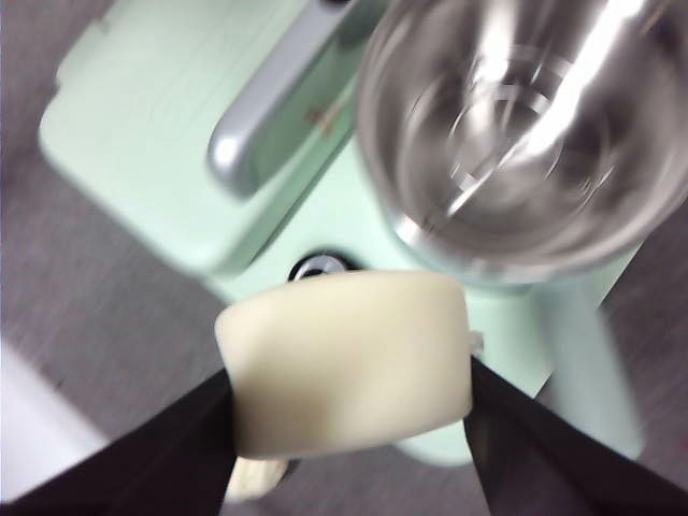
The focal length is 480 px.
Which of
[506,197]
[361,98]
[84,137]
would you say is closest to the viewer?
[361,98]

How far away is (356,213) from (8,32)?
0.38 m

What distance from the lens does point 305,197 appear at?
0.31 m

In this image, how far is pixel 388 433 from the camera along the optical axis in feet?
0.33

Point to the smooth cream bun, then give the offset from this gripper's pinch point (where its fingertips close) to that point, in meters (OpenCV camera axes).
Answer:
(344, 359), offset (-0.003, -0.007, -0.019)

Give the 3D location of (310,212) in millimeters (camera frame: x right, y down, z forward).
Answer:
(-27, -29, 312)

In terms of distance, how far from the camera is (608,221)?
0.22 meters

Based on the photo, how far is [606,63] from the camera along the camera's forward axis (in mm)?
243

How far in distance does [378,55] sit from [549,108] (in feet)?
0.30

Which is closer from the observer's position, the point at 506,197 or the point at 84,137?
the point at 506,197

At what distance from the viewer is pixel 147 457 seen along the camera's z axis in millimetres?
77

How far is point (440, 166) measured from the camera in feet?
0.88

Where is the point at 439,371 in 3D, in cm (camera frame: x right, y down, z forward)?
(1.9, 2.5, 10.5)

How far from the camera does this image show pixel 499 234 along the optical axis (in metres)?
0.24

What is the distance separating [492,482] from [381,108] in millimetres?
188

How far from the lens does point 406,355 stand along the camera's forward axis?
0.343 ft

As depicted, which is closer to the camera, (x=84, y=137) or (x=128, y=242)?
(x=84, y=137)

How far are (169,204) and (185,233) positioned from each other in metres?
0.02
